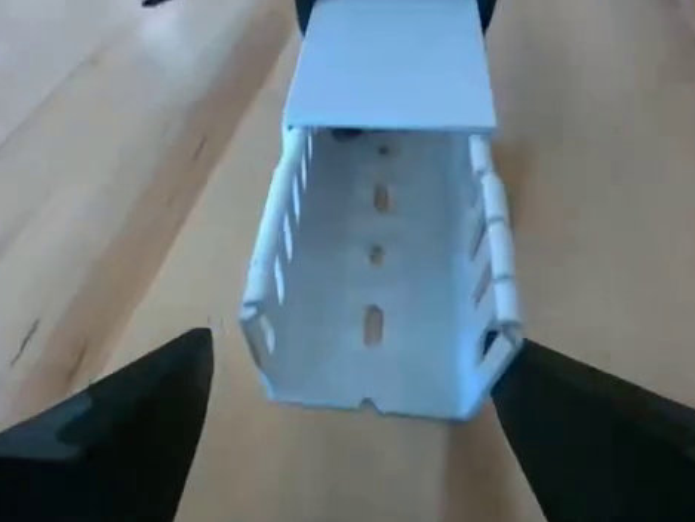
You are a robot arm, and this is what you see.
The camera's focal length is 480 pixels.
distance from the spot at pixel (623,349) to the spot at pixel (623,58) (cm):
17.1
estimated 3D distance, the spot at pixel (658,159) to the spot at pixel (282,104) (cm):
17.1
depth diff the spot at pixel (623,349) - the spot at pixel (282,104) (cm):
-6.8
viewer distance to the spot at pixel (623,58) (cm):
26.0
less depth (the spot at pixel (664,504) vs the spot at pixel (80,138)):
spot at pixel (664,504)
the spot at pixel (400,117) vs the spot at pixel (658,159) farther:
spot at pixel (658,159)
